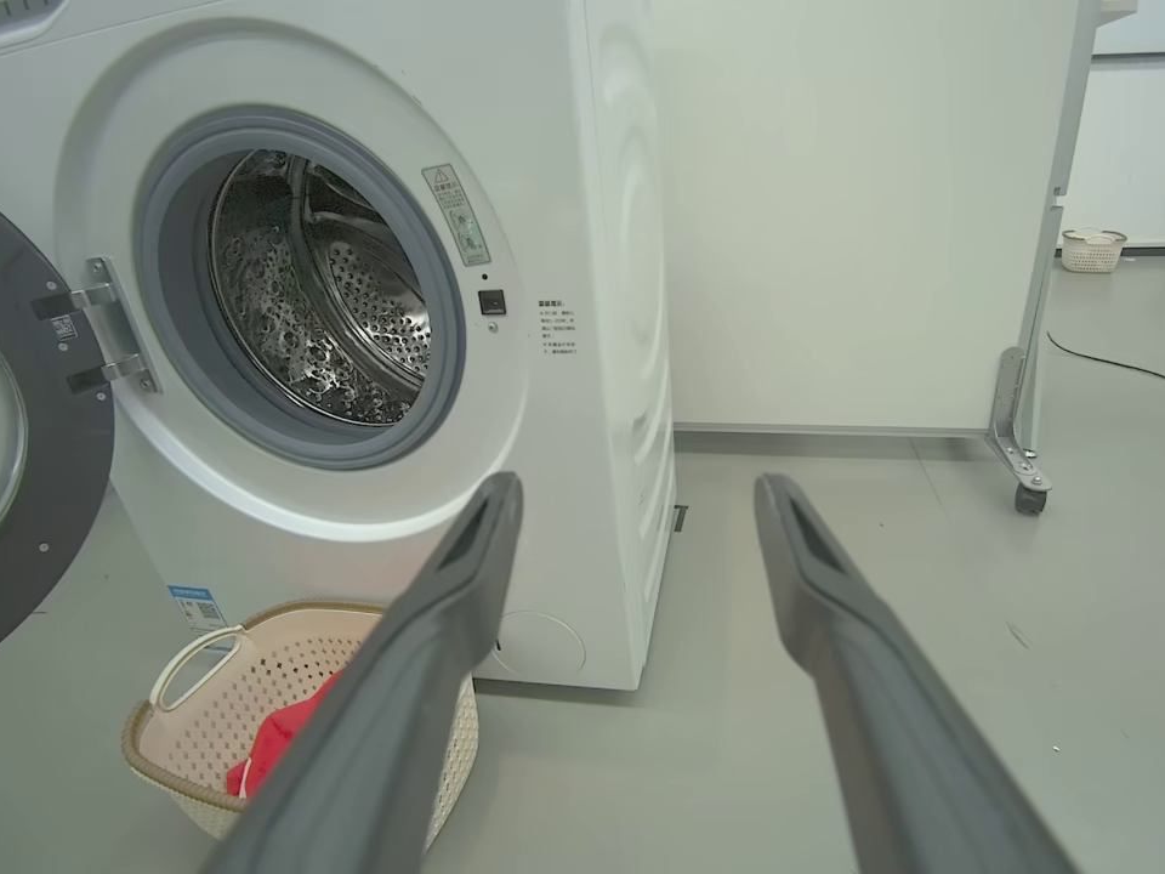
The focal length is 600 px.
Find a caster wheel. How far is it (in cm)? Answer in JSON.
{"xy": [1028, 499], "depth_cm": 94.6}
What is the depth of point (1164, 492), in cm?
98.5
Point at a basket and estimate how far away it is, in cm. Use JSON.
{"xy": [186, 742], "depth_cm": 57.0}
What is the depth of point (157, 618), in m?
0.918
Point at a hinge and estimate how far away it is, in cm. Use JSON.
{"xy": [100, 299], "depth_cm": 56.2}
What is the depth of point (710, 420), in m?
1.179
